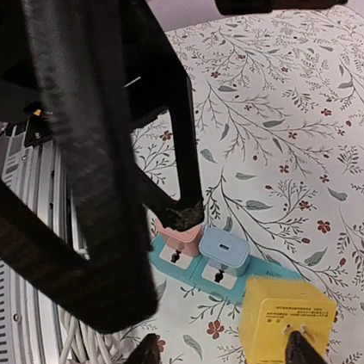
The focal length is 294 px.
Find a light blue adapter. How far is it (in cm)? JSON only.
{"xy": [224, 251], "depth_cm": 24.8}
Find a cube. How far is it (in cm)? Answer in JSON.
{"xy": [286, 321], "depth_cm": 19.1}
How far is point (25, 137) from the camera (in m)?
0.454
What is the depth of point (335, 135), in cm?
40.1
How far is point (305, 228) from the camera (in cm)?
33.0
